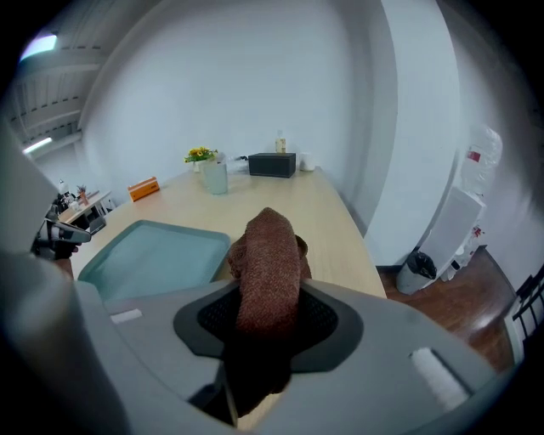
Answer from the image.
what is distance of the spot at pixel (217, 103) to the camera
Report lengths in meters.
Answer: Approx. 0.692 m.
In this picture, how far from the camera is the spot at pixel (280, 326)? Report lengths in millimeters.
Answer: Approx. 64 mm.
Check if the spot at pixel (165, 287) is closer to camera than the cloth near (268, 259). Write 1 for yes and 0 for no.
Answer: 0
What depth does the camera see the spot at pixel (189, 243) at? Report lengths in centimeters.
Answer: Approx. 22.7 cm.
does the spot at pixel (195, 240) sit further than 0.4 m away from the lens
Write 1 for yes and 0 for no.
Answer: 0
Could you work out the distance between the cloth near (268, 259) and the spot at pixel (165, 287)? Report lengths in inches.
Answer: Approx. 7.6 in.
